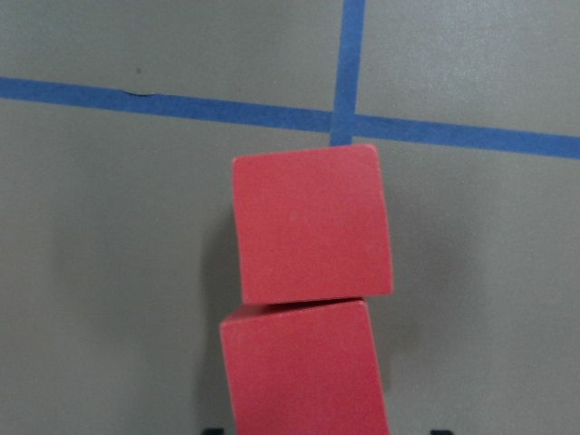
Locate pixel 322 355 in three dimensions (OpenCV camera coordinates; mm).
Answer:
(10, 45, 134)

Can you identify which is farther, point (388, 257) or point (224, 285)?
point (224, 285)

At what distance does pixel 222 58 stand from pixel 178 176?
0.059 m

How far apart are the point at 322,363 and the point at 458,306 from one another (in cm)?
8.1

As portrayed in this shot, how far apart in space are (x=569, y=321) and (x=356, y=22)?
0.163m

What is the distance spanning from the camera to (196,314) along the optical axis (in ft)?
0.619

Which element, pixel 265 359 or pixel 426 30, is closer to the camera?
pixel 265 359

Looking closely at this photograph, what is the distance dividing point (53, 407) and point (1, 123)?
135mm

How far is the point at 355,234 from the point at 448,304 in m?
0.075

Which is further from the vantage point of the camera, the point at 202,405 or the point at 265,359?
the point at 202,405

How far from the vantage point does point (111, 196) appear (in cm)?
19.4

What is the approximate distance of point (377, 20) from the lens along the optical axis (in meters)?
0.192

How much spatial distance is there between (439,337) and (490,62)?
0.125 m

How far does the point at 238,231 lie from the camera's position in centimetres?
13.8

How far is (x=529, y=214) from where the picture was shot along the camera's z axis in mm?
184

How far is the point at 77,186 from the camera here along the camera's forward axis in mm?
195

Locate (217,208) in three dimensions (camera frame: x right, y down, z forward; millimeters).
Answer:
(-33, -3, 191)

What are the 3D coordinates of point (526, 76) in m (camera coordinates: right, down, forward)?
(0.106, -0.063, 0.187)

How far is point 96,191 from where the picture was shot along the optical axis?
0.638ft

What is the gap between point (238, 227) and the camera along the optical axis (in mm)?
138

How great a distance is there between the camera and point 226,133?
0.193 metres
